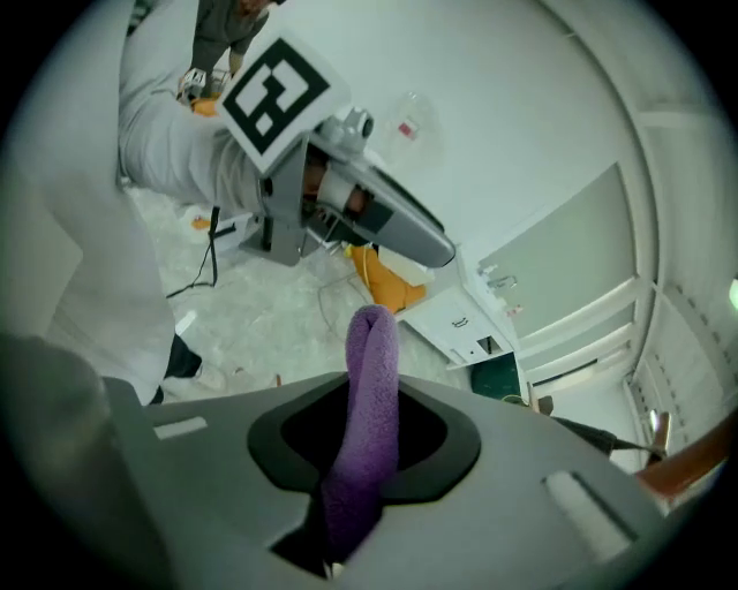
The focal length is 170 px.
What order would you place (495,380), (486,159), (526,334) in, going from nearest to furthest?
(486,159) → (495,380) → (526,334)

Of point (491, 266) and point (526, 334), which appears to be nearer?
point (491, 266)

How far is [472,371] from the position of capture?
191.8 cm

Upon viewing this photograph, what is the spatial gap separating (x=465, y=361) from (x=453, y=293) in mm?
895

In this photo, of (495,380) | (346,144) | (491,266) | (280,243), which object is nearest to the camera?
(346,144)

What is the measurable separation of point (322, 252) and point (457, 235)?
113.6cm

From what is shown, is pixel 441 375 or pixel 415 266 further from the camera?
pixel 441 375

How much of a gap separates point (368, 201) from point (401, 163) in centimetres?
132.1

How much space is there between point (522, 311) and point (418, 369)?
1.379m

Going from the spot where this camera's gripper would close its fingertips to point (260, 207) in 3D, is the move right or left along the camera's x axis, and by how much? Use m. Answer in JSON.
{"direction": "left", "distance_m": 0.072}

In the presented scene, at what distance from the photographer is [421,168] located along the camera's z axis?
1077 millimetres

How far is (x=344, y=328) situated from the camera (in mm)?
1240

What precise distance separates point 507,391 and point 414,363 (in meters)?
1.077

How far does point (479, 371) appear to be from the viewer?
1.791 m

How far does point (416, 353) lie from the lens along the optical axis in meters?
1.518

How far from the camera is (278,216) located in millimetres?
108

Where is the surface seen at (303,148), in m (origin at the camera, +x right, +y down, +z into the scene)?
(-0.035, -0.076, 0.076)

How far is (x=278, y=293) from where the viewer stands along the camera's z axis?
1.060 metres

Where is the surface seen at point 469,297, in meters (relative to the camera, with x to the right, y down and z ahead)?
(0.683, 0.062, 1.087)

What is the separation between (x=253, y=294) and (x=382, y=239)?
1108 mm

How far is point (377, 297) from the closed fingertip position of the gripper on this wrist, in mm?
707

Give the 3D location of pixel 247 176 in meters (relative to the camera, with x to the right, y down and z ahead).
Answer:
(-0.087, -0.080, 0.096)

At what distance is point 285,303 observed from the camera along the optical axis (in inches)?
41.69

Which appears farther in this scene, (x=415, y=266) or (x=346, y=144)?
(x=415, y=266)

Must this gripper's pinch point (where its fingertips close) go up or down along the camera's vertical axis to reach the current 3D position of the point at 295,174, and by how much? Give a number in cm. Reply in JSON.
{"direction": "up", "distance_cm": 11.9}

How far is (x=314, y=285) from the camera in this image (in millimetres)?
1260

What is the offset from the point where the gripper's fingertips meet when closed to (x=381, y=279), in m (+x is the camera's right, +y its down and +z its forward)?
(0.062, -0.097, 0.703)
